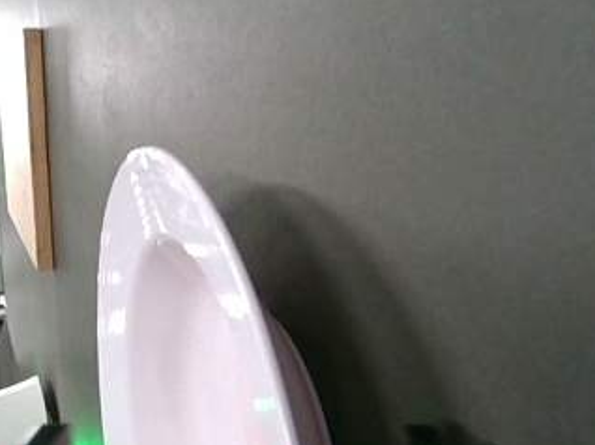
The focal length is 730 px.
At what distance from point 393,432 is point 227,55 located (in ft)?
0.477

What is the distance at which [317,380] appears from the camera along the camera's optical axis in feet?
0.712

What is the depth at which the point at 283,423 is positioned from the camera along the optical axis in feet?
0.471

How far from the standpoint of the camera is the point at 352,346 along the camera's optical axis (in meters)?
0.197

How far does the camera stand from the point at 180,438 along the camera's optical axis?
30.7cm

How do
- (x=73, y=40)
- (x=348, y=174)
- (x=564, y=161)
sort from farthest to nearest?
(x=73, y=40) → (x=348, y=174) → (x=564, y=161)

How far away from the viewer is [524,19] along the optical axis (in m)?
0.133

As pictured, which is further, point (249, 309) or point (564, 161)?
point (249, 309)

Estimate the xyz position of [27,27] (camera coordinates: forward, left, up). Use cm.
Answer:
(71.5, 27.4, 19.8)

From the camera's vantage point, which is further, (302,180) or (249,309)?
(302,180)

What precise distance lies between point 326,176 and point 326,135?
1.1cm

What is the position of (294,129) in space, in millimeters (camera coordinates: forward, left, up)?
(217, 1, 28)

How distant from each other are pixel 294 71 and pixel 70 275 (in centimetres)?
45.3

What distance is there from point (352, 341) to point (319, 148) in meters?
0.054

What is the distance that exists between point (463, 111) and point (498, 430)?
0.066 metres

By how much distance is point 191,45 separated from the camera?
0.292m

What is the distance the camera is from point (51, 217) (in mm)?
691

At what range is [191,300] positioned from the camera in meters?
0.280

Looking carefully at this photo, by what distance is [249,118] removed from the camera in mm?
247

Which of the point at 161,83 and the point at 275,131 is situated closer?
the point at 275,131

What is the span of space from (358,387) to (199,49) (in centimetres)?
15.4

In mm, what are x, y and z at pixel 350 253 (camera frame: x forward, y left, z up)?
(194, -14, -8)

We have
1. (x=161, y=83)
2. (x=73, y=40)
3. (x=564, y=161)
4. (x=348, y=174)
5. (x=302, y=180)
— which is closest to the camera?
(x=564, y=161)
